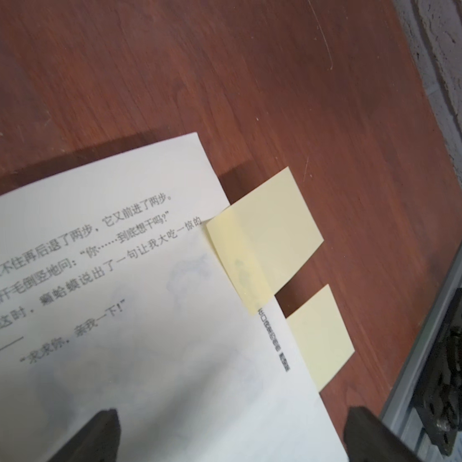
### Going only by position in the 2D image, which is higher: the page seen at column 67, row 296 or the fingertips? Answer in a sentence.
In the 2D image, the page seen at column 67, row 296 appears higher than the fingertips.

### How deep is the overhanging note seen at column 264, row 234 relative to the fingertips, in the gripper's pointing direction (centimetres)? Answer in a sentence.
Moving straight along its axis, the tool tip reaches the level of the overhanging note seen at column 264, row 234 after 9.2 cm.

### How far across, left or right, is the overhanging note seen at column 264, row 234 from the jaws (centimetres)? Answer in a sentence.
Lining my fingers up with the overhanging note seen at column 264, row 234 takes a sideways move of 1.7 cm to the right.

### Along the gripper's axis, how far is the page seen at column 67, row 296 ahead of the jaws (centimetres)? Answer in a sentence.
Looking down the gripper's axis, the fingertips are behind the page seen at column 67, row 296 by 3.5 cm.

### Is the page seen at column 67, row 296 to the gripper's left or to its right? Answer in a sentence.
In this image, the page seen at column 67, row 296 sits on the gripper's left.

